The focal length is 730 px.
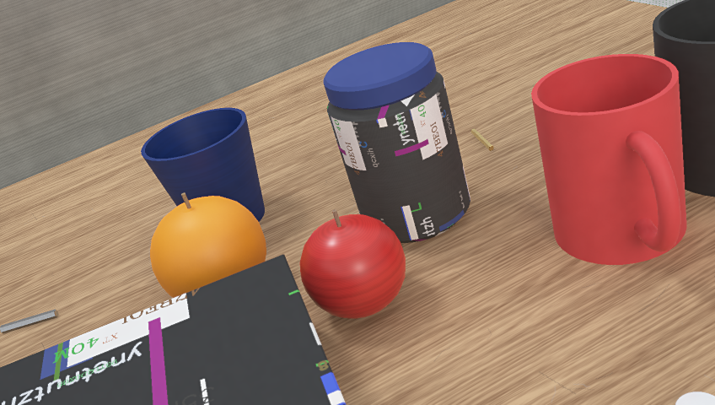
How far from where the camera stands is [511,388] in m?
0.345

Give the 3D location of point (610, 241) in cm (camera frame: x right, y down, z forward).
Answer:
(13.6, 2.1, 39.3)

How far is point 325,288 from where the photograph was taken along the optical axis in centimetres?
39.4

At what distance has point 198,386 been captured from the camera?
323mm

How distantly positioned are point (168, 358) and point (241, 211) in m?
0.129

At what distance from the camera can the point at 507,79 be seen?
65.3cm

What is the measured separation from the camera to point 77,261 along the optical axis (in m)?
0.578

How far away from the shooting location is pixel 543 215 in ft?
1.506

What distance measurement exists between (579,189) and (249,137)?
0.247 metres

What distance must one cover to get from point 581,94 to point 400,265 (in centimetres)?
14.5

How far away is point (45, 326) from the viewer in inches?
19.93

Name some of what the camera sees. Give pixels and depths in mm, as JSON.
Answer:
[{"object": "jar", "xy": [398, 139], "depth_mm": 429}, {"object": "cup", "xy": [208, 164], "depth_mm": 502}, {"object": "mug", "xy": [608, 159], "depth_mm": 367}]

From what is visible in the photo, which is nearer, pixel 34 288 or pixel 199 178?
pixel 199 178

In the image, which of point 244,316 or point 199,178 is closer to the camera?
point 244,316

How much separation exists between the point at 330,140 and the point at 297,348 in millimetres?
339

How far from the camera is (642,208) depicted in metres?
0.380

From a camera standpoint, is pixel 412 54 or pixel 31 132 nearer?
pixel 412 54

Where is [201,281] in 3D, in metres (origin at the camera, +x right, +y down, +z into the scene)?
(-0.093, 0.047, 0.433)
